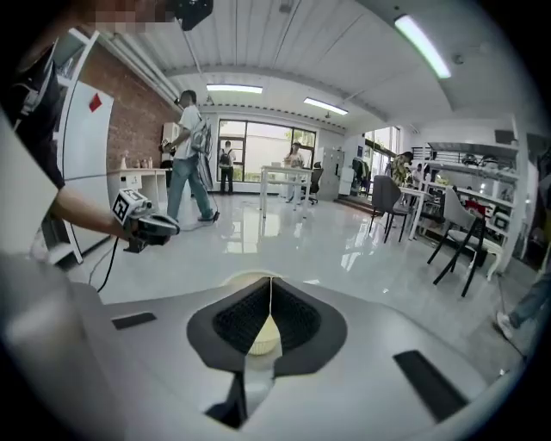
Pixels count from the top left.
> Give the depth of the surface at (287, 111) relative to the camera.
3.57 m.
> distance from camera to the surface at (342, 147)?
4.48 m.
> Which is the closer of the two, the surface at (296, 129) or the surface at (280, 109)?
The surface at (280, 109).
> The surface at (309, 104) further away than the surface at (370, 278)?
Yep.
> what depth is the surface at (244, 127) at
3.88 m.
> how far between the surface at (370, 278) and the surface at (287, 111)
4.80 m.
